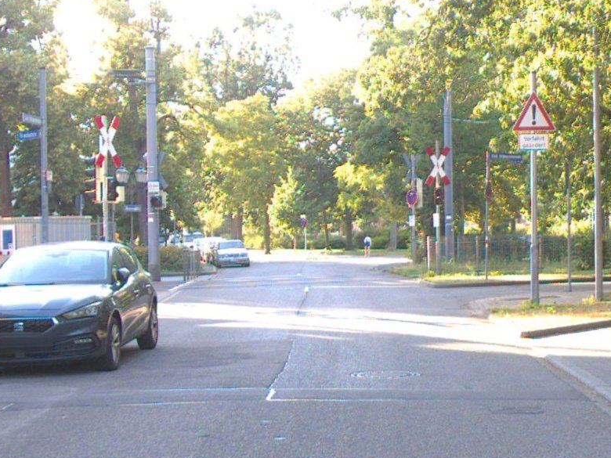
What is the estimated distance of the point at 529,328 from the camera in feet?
61.5

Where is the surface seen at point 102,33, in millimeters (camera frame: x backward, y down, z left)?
(-60394, -8717, 9418)

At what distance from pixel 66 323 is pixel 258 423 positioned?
15.2ft

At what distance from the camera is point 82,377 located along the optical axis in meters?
14.3

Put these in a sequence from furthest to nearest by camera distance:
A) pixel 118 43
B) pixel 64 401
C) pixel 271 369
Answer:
pixel 118 43 > pixel 271 369 > pixel 64 401

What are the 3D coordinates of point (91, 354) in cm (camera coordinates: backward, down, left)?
(-1454, 134, 239)

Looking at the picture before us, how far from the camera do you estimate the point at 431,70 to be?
108 feet

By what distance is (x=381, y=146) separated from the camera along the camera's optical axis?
57.5m

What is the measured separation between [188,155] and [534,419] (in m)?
55.5

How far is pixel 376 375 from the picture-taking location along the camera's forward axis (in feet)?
45.5

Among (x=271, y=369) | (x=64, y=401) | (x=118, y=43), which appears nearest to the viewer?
(x=64, y=401)

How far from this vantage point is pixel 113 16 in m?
59.9

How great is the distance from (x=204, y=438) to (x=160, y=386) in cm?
346

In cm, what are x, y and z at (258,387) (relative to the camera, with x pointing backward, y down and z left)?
(-1283, 151, 47)

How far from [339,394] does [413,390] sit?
744mm

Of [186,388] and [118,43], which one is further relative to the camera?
[118,43]

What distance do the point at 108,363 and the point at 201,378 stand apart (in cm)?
165

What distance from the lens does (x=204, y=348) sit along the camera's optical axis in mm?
17632

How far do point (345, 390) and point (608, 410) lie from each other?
2.73 metres

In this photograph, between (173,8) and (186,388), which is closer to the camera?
(186,388)

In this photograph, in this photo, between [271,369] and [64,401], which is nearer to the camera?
[64,401]

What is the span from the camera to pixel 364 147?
5756 cm

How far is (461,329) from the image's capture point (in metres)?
20.3
